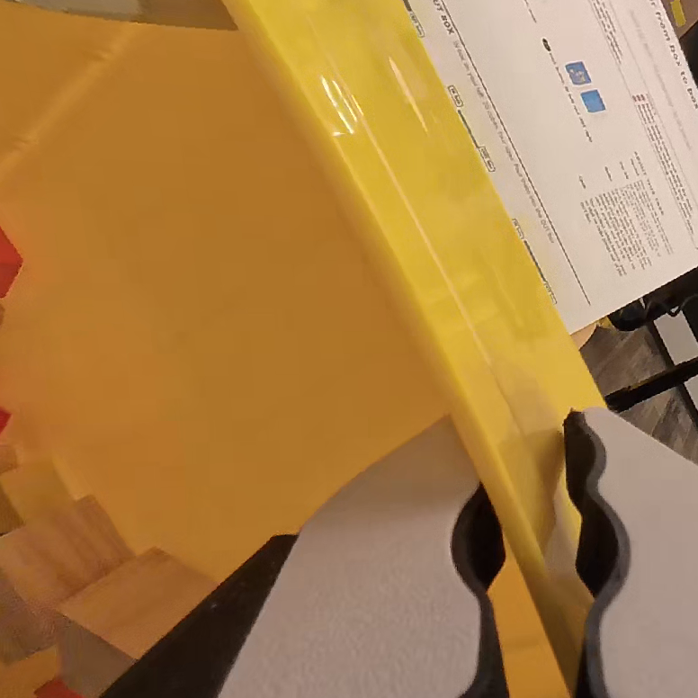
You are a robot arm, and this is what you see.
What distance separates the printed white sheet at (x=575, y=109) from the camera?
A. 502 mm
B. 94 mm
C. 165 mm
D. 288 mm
A.
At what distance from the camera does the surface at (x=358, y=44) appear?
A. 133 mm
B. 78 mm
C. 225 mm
A.
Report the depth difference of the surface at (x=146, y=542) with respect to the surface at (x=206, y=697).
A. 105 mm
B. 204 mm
B.
